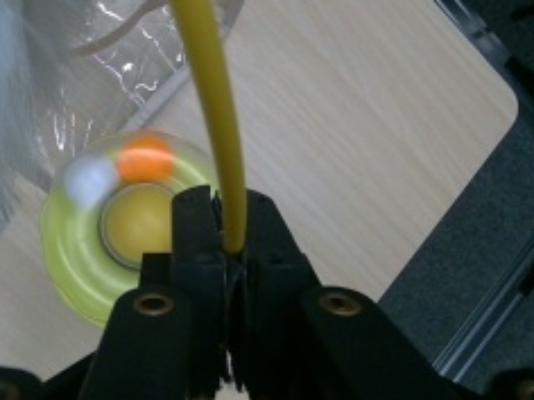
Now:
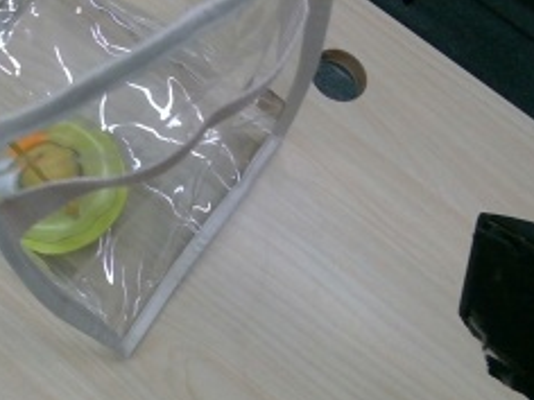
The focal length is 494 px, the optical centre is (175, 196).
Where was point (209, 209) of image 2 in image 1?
[154, 87]
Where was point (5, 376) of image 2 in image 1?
out of view
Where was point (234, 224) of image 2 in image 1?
[175, 104]
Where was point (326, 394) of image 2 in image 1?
hidden
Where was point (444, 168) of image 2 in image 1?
[373, 72]
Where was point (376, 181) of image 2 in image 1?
[310, 78]
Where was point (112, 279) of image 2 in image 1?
[61, 141]
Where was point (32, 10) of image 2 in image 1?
out of view
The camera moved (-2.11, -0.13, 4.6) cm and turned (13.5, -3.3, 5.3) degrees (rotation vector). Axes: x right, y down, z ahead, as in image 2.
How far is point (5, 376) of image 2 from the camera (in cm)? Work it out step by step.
In image 1: out of view, so can't triangulate
Depth by eye ≈ 30.8 cm
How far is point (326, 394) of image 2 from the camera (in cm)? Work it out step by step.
In image 1: hidden, so can't triangulate
Depth by eye ≈ 33.1 cm
